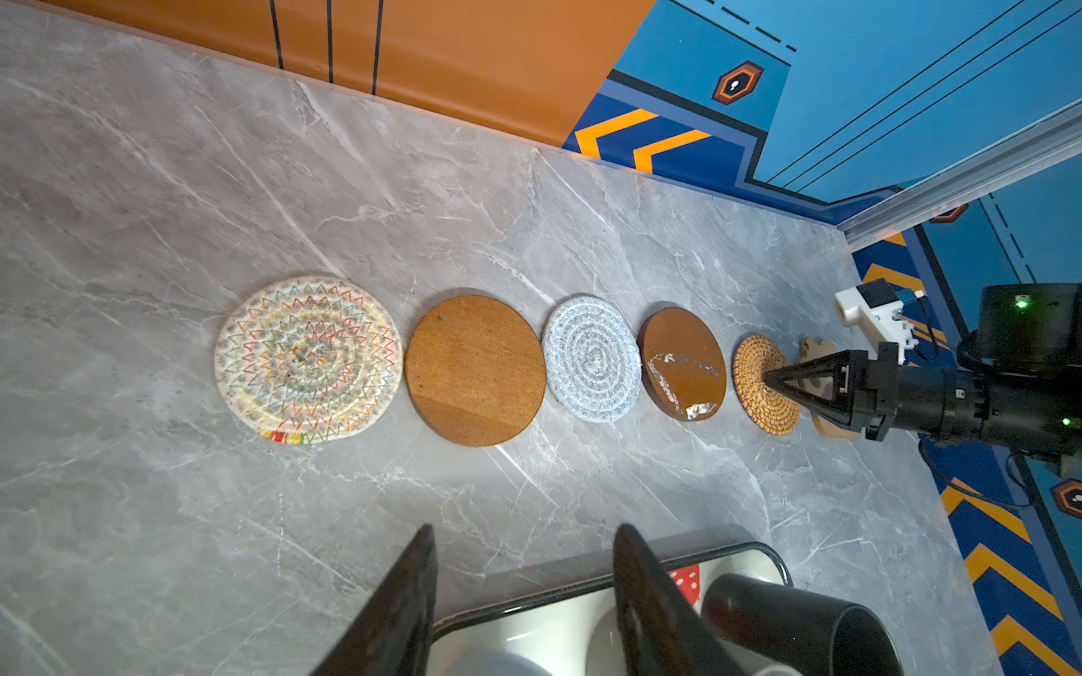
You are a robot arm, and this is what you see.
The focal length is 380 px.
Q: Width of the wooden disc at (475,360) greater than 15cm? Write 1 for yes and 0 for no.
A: 0
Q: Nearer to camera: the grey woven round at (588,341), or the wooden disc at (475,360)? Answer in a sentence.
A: The nearer one is the wooden disc.
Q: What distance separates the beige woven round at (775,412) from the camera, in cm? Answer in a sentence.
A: The beige woven round at (775,412) sits about 42.3cm away.
